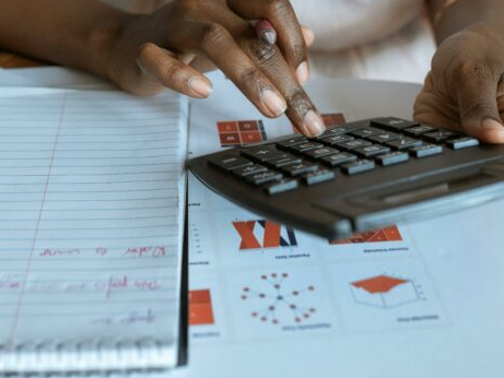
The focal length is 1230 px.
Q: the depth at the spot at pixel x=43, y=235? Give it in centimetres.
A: 44.9
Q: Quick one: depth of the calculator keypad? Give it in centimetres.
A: 46.3
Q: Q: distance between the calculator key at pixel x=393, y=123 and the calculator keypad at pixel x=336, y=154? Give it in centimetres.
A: 4.7
